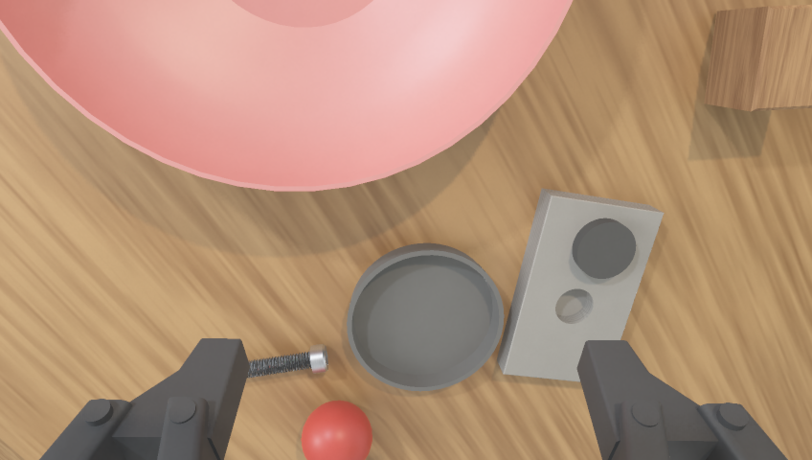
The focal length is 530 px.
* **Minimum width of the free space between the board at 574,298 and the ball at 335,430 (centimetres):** 8.1
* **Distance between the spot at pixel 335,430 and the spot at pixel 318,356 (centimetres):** 4.0
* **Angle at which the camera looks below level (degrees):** 70
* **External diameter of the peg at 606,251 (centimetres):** 3.1
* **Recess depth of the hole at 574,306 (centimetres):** 0.9
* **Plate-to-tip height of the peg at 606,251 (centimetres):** 0.7
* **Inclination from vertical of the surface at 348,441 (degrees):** 52
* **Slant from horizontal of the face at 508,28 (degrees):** 49
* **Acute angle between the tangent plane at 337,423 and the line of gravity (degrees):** 28
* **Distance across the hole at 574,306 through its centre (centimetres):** 2.2
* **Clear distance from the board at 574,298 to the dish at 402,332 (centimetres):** 0.7
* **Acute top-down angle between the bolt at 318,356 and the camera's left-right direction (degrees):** 7
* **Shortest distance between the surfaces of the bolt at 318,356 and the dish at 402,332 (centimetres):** 1.5
